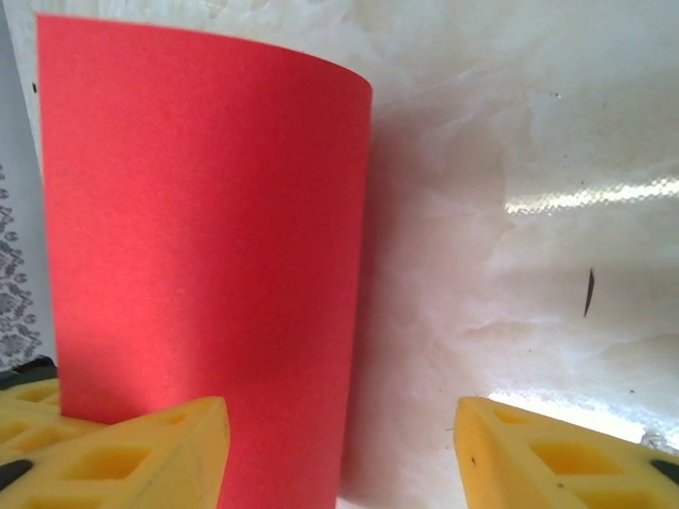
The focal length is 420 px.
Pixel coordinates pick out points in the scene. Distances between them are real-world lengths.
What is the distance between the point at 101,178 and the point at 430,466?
0.148 meters

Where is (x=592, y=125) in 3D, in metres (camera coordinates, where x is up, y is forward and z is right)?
(0.034, 0.104, 0.063)

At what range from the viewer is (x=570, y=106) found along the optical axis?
0.350 ft

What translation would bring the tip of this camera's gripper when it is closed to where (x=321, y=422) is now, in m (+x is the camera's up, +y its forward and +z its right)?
(-0.017, 0.040, -0.006)

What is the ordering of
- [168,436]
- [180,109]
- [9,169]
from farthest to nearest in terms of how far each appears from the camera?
[9,169] > [180,109] > [168,436]

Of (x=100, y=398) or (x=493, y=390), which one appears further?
(x=493, y=390)

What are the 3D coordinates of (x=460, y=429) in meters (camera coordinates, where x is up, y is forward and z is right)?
(-0.037, 0.089, 0.026)

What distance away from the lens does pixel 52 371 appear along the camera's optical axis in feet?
0.517

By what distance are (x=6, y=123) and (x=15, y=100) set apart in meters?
0.033

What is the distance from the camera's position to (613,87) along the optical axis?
0.326 ft

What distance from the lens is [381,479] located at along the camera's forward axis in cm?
18.1

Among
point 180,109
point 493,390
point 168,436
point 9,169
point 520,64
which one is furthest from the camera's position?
point 9,169

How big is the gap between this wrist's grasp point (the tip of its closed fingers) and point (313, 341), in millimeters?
32

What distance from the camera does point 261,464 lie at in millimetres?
122

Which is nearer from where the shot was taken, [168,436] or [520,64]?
[168,436]

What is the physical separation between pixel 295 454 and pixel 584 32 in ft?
0.461

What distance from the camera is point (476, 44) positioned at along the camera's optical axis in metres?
0.120

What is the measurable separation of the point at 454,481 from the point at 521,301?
0.076m

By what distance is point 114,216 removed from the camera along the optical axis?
0.322 feet

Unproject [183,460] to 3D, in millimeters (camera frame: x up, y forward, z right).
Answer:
(-34, 69, -26)

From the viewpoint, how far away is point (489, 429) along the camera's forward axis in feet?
0.239

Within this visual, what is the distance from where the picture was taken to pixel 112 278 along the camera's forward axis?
0.334 ft

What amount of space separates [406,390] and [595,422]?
0.215ft

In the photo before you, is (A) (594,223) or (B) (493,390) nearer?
(A) (594,223)

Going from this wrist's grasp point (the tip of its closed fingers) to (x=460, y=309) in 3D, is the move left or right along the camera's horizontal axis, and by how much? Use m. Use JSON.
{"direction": "right", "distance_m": 0.040}

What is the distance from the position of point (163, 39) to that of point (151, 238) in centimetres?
4.4

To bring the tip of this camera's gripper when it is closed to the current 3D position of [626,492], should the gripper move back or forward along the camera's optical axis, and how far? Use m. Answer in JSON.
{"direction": "back", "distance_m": 0.037}
